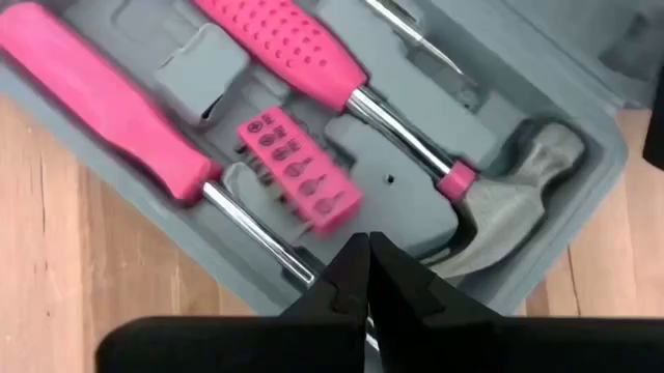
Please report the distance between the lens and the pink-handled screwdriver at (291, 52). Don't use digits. Four inches.
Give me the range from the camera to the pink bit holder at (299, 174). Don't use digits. Four inches.
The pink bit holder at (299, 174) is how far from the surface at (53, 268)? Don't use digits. Four inches.
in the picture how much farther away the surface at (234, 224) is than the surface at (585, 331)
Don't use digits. Three inches.
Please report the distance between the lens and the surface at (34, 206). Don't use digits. Five inches.
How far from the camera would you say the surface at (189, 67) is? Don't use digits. Five inches.
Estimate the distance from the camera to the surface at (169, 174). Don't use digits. Four inches.
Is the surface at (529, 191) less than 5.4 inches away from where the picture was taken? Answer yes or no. Yes.
